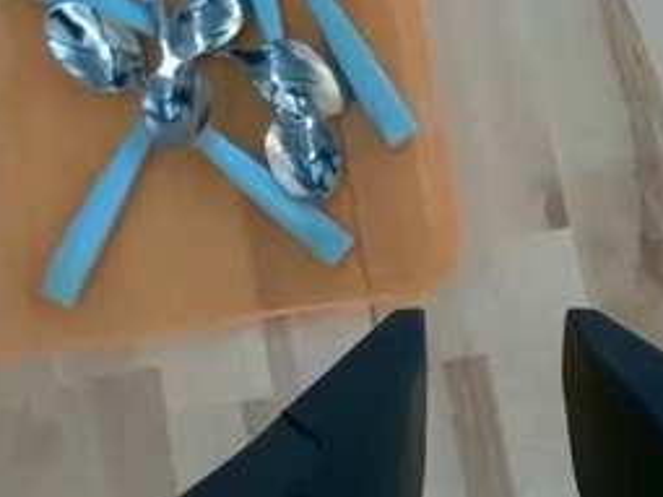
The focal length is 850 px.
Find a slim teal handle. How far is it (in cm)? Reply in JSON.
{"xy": [323, 238], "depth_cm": 34.4}
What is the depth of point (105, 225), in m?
0.345
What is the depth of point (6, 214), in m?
0.353
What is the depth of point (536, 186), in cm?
35.7
